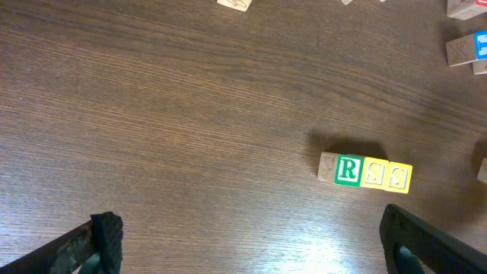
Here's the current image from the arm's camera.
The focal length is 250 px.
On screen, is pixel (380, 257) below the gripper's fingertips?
Yes.
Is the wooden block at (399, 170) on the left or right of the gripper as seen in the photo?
From what I can see, right.
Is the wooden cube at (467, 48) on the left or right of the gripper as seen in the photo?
From what I can see, right.
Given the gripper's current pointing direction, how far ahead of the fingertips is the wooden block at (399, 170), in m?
That'd be 0.144 meters.
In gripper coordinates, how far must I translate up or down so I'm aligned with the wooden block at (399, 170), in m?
Move the gripper 0.072 meters down.
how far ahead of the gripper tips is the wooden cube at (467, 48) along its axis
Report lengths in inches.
About 9.1 inches, forward only.
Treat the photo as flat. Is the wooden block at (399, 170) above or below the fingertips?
The wooden block at (399, 170) appears above the fingertips in the photo.
